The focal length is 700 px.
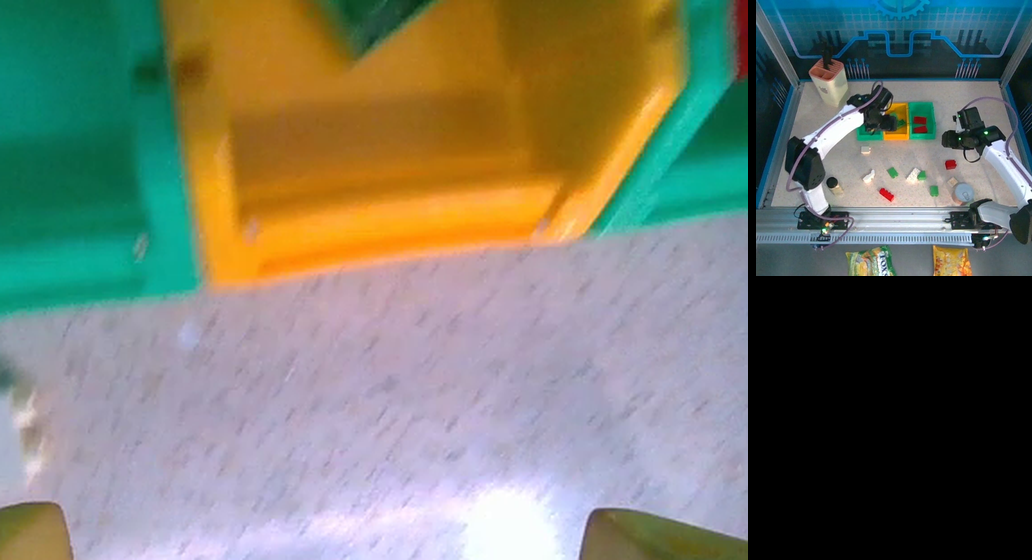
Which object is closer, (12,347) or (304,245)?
(304,245)

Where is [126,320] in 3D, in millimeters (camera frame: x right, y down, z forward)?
(-83, 14, 227)

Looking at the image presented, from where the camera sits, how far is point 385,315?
0.25 meters

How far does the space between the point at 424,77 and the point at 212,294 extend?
10.2 centimetres

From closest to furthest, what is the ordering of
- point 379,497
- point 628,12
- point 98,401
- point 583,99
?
1. point 628,12
2. point 583,99
3. point 98,401
4. point 379,497

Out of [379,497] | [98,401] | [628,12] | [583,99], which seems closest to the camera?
[628,12]

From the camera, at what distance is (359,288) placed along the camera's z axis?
245 mm

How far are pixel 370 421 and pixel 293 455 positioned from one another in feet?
0.10

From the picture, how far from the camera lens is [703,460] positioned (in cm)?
29.0

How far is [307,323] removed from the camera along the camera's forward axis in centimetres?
24.2

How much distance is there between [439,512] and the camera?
0.866ft

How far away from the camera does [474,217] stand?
208mm

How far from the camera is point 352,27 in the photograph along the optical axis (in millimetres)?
207

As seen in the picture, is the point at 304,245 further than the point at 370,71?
No

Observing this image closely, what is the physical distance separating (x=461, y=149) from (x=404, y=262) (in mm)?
43

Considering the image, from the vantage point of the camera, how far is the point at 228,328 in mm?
236

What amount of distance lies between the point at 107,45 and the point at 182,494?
0.499 ft

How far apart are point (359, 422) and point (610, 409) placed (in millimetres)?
99

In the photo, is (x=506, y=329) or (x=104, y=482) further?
(x=506, y=329)

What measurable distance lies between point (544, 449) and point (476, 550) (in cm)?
4.7

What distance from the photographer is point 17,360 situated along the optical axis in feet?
0.72

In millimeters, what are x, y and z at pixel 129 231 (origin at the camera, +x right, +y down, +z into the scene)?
(-65, -13, 182)

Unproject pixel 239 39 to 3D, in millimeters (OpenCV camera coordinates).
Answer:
(-43, -76, 219)
